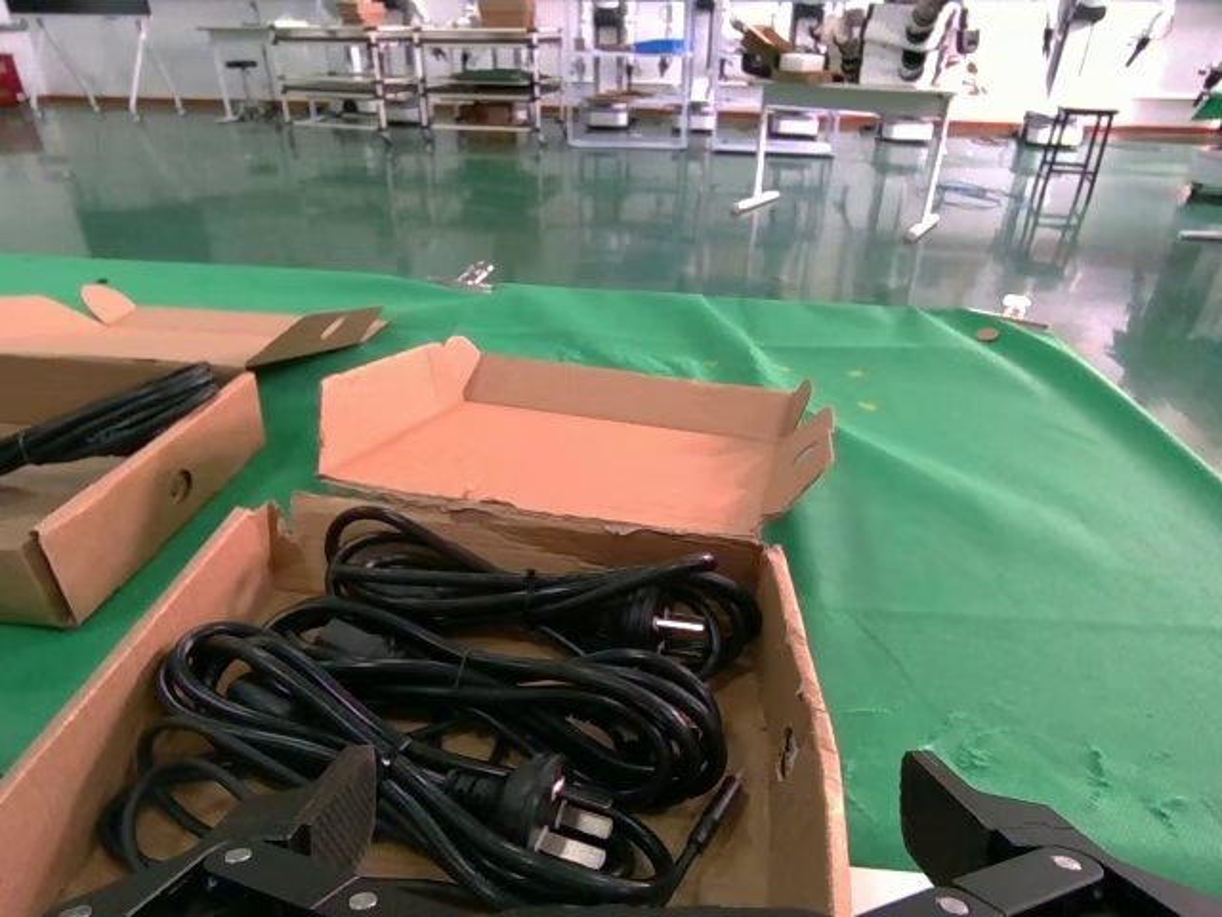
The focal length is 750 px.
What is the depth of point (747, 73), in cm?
311.2
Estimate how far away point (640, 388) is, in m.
0.511
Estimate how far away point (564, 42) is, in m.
4.519
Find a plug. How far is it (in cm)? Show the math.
Location: (531, 807)
Edges: (462, 774), (612, 824)
Apparent size = √((612 - 462)² + (824 - 774)²) = 158 px
Physical size ≈ 5.3 cm
Depth = focal length · physical size / apparent size = 750 · 5.3 / 158 = 25.2 cm
